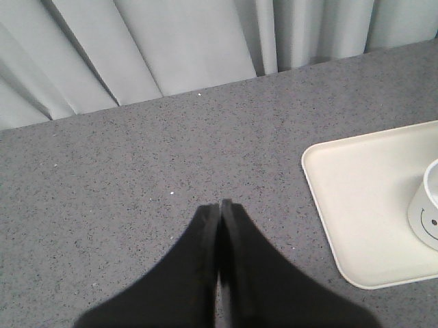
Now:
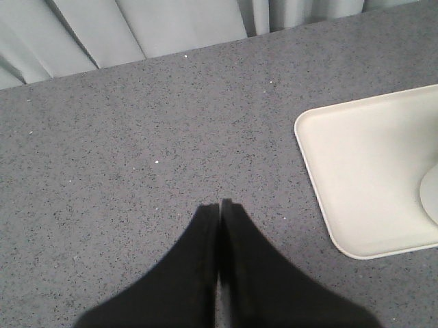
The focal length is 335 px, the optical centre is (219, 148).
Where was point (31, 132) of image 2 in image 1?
[55, 165]
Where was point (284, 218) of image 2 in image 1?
[293, 248]
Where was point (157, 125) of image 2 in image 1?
[173, 158]
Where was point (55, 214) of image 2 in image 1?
[76, 242]
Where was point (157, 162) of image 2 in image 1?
[172, 193]
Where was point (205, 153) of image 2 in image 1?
[217, 185]
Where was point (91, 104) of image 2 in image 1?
[111, 138]
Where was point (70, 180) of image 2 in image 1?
[90, 210]
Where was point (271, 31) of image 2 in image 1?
[279, 71]
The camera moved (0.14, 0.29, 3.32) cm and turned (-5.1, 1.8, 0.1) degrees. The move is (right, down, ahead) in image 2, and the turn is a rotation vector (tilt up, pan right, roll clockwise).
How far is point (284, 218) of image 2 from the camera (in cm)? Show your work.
Same point in image 1: (293, 248)
Lens distortion: small
With the camera's turn undone = (293, 248) rotated by (5.1, -1.8, -0.1) degrees = (281, 216)
Disparity in x = 281 − 284 = -3 px, too small to triangulate
Estimated depth ≈ 43.1 cm
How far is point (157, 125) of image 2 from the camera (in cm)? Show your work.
Same point in image 1: (173, 158)
Lens distortion: small
With the camera's turn undone = (173, 158) rotated by (5.1, -1.8, -0.1) degrees = (162, 128)
Disparity in x = 162 − 157 = 5 px, too small to triangulate
Estimated depth ≈ 54.0 cm
